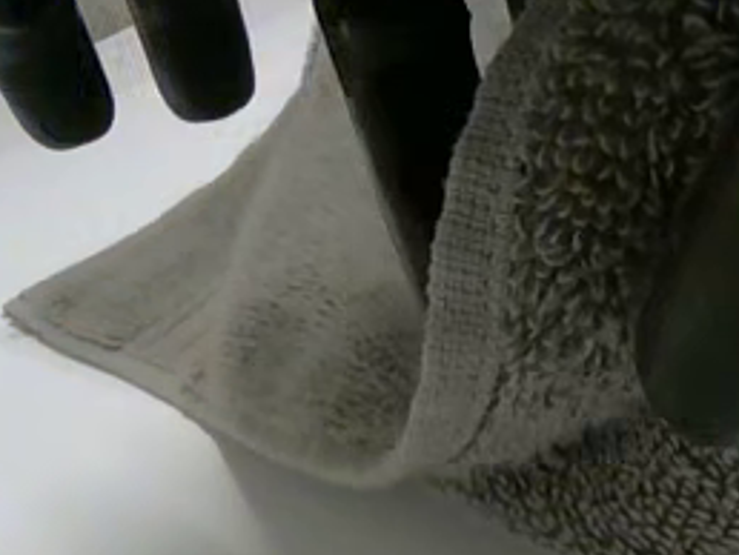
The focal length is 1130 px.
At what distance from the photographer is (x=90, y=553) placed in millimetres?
256

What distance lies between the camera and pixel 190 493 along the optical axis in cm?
26.0

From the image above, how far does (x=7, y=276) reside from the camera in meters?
0.44

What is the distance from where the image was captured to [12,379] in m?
0.35

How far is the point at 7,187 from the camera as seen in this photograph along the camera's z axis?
54.3 centimetres

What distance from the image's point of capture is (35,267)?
1.433ft

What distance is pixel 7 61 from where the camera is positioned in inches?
6.92

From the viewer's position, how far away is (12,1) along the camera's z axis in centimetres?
16.8
